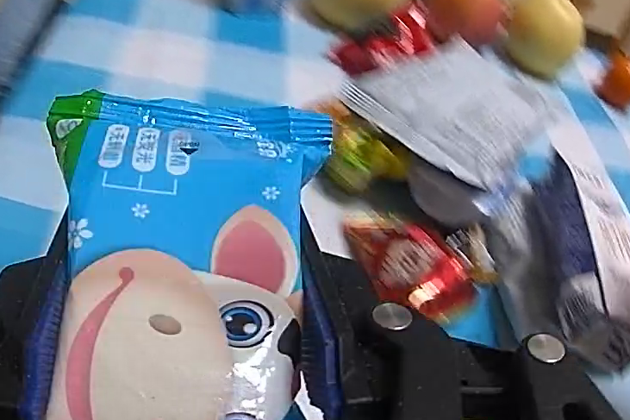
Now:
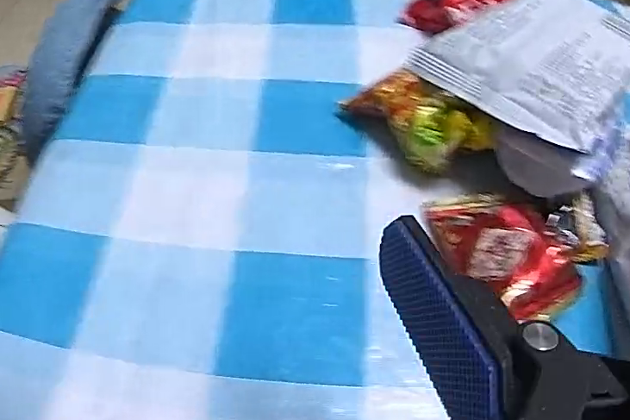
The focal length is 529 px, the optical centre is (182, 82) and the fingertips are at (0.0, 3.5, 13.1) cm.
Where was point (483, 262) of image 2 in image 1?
[396, 270]
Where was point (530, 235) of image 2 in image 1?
[436, 252]
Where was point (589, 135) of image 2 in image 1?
[491, 176]
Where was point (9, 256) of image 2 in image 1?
out of view
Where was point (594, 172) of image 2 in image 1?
[490, 208]
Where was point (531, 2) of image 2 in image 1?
[448, 59]
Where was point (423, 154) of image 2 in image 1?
[346, 176]
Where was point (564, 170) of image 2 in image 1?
[466, 202]
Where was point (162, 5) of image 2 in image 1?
[107, 4]
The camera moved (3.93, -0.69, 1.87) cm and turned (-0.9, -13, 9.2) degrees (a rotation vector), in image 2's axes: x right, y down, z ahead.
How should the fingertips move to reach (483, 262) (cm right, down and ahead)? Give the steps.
In image 1: (396, 270)
Lens distortion: too large to triangulate
Depth by eye ≈ 16.8 cm
Right of the camera ≈ 11.3 cm
Down from the camera ≈ 6.8 cm
Offset = (right, down, depth) - fingertips = (11.3, 6.8, 16.8) - (0.0, 3.5, 13.1) = (11.3, 3.3, 3.7) cm
Would the fingertips close on that exact spot? no
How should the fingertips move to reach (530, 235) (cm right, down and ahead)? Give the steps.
In image 1: (436, 252)
Lens distortion: too large to triangulate
Depth by eye ≈ 16.1 cm
Right of the camera ≈ 13.0 cm
Down from the camera ≈ 5.7 cm
Offset = (right, down, depth) - fingertips = (13.0, 5.7, 16.1) - (0.0, 3.5, 13.1) = (13.0, 2.2, 3.0) cm
Would the fingertips close on that exact spot? no
